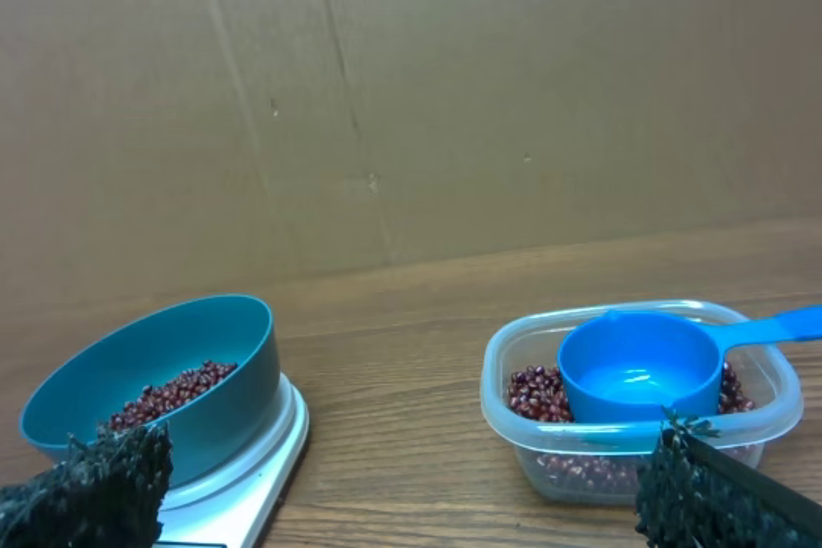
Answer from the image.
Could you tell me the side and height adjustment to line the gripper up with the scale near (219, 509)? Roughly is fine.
Shift it 0.12 m to the left and 0.20 m down.

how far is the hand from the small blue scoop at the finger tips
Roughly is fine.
Around 0.27 m to the small blue scoop.

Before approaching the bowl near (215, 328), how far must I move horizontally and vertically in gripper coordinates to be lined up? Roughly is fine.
In the end effector's frame, pointing the fingers straight at the bowl near (215, 328) calls for a shift of 0.17 m to the left and 0.15 m down.

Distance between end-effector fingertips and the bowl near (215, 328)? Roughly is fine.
Estimated at 0.36 m.

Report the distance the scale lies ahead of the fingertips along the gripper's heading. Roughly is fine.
Looks like 0.15 m.

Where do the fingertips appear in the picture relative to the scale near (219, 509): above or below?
The fingertips appear above the scale near (219, 509) in the picture.

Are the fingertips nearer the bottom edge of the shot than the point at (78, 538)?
No.

